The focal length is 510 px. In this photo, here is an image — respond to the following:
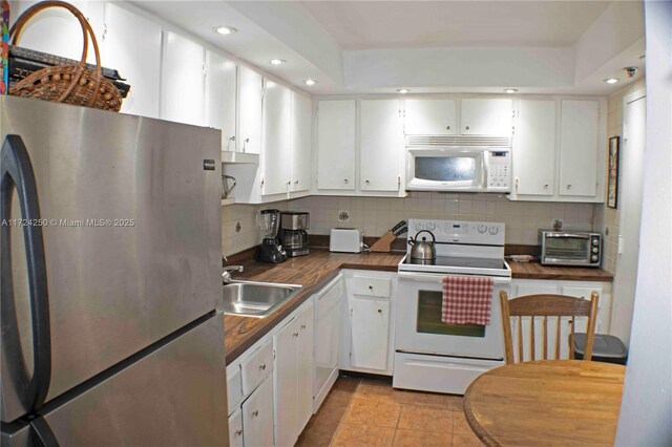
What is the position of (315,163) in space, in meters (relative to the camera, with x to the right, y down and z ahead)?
(-0.17, -0.49, 4.19)

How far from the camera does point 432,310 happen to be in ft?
12.1

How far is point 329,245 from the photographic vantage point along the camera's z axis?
179 inches

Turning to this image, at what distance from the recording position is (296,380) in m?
2.84

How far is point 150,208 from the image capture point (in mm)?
1271

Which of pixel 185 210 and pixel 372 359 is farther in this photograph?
pixel 372 359

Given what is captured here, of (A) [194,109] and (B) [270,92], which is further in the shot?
(B) [270,92]

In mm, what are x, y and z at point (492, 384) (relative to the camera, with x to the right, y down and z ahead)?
(567, 582, 1858)

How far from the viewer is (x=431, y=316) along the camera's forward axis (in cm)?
369

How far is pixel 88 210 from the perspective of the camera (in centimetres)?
106

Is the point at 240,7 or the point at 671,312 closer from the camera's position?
the point at 671,312

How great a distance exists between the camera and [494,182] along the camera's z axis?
154 inches

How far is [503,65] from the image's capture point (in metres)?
3.64

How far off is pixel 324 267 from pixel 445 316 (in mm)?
908

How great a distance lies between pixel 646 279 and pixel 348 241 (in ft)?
13.1

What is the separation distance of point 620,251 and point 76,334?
3432 mm

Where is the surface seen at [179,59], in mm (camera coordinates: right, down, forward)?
(-673, -705, 2207)

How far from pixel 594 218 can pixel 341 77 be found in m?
2.28

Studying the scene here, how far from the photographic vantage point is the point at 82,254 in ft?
3.42

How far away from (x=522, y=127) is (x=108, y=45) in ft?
10.0

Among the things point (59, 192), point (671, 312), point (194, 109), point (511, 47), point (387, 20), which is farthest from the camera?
point (511, 47)

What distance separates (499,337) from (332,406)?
125cm

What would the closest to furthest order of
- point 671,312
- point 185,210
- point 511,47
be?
point 671,312, point 185,210, point 511,47
